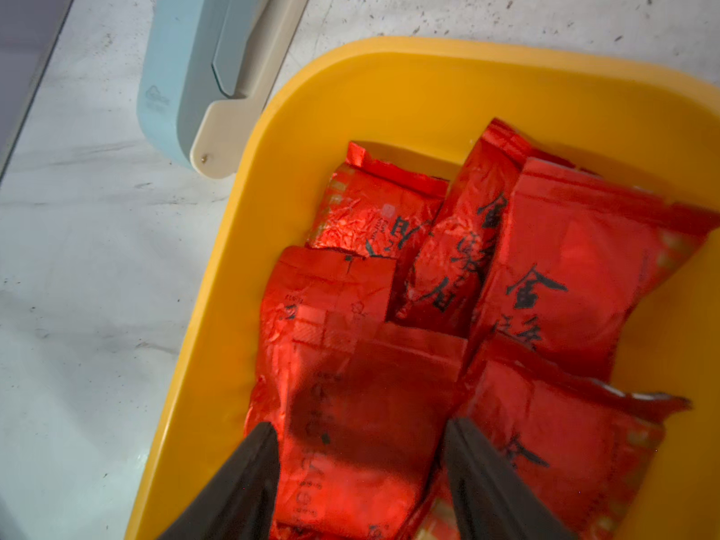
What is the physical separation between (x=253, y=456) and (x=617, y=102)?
13.5 cm

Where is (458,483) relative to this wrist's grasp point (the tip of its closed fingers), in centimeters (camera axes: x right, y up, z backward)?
(2.6, -0.5, 1.3)

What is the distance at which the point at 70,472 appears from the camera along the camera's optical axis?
0.726 feet

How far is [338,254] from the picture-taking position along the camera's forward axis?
0.454 feet

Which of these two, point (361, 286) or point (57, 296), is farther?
point (57, 296)

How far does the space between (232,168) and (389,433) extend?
0.168 meters

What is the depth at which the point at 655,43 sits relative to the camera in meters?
0.136

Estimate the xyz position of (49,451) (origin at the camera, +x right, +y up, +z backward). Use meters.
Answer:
(-0.233, -0.127, -0.230)

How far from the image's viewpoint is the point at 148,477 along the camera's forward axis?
117 mm

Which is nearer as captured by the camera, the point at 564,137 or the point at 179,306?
the point at 564,137

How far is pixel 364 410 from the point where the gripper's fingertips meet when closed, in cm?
1.4

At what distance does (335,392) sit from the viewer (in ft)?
0.370

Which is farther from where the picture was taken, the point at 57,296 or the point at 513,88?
the point at 57,296

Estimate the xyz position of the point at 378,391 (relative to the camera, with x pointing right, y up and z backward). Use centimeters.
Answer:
(0.7, -4.0, -10.9)

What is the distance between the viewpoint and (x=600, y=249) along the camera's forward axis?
0.092 m

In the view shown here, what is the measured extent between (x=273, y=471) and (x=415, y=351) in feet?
0.178

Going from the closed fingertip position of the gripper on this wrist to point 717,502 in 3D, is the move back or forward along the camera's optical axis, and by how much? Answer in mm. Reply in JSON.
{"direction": "back", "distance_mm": 18}

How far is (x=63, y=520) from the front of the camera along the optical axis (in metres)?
0.220

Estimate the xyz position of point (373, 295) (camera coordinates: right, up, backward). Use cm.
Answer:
(0.5, -0.9, -12.1)

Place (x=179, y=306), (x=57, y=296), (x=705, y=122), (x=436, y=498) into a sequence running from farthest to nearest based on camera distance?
(x=57, y=296)
(x=179, y=306)
(x=436, y=498)
(x=705, y=122)

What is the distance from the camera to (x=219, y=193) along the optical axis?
0.659ft

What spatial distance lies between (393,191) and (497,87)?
54 millimetres

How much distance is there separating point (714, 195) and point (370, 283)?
0.358 ft

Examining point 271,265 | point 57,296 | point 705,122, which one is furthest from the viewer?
point 57,296

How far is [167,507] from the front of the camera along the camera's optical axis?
0.405 ft

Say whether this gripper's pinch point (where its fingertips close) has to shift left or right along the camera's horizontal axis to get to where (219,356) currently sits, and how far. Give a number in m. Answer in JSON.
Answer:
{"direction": "left", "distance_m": 0.057}

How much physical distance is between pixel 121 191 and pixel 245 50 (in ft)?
0.471
